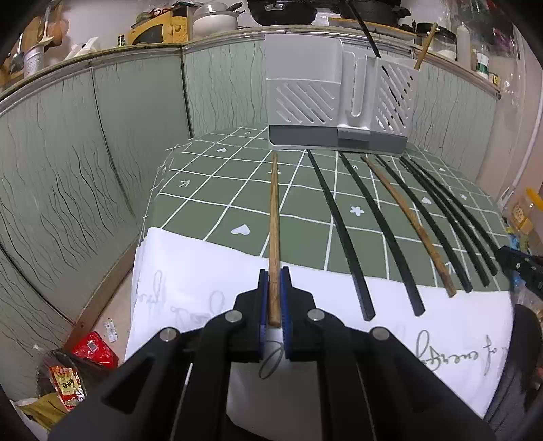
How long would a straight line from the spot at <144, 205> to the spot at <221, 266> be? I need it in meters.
about 0.718 m
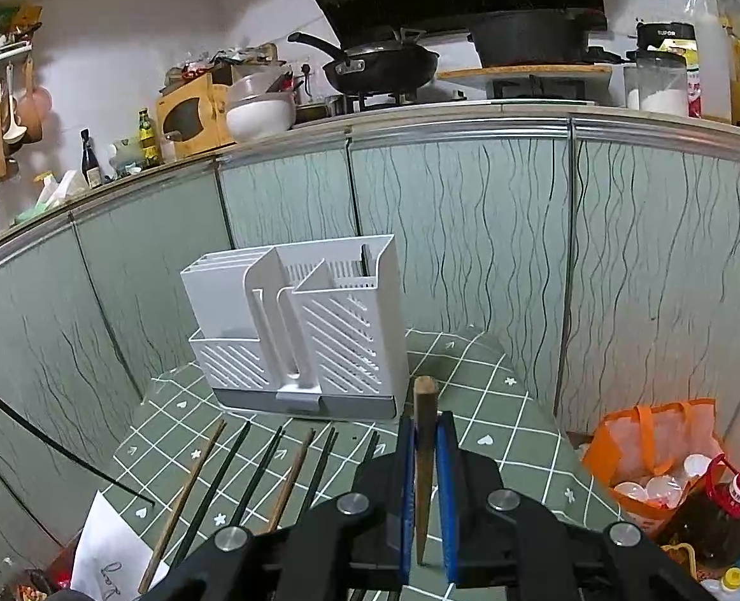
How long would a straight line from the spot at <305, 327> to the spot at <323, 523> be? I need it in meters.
about 0.304 m
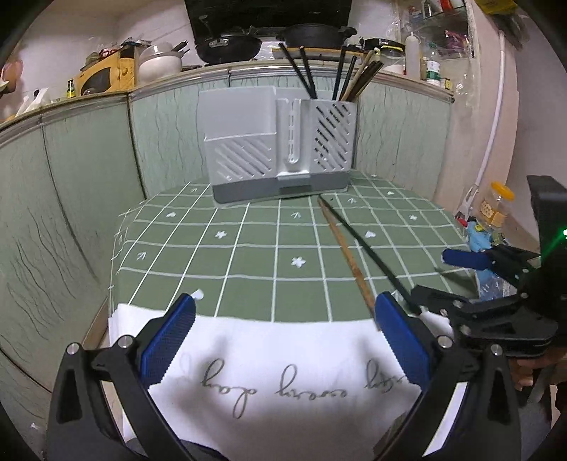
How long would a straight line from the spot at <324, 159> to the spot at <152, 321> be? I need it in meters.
about 0.328 m
